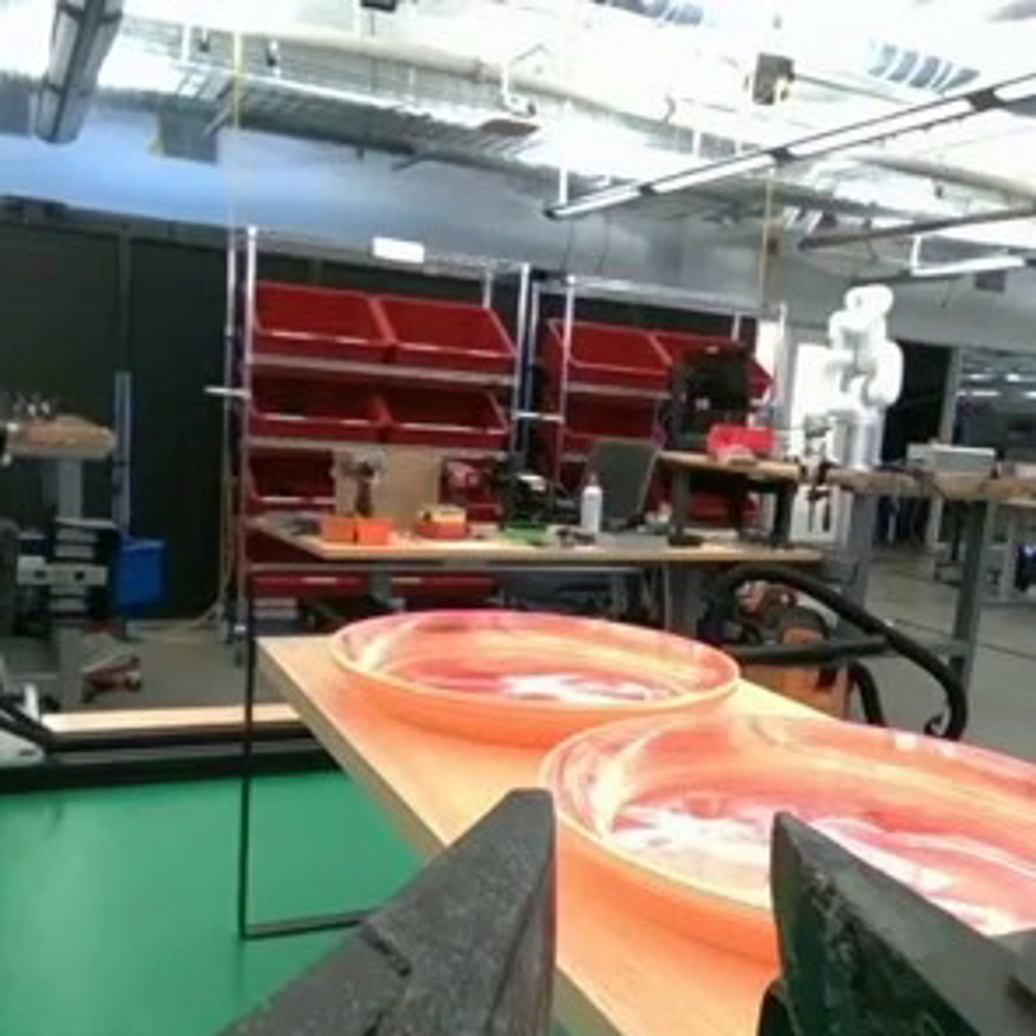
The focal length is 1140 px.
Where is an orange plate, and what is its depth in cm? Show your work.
Location: (582, 677)
Edges: (351, 679), (736, 679)
Size in the image = 736 − 351 = 385 px
Actual size ≈ 15.6 cm
Distance = focal length × actual size ÷ size in the image = 1140 × 15.6 ÷ 385 = 46.2 cm
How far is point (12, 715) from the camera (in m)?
0.725
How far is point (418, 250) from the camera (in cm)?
462.4
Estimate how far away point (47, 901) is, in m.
0.558
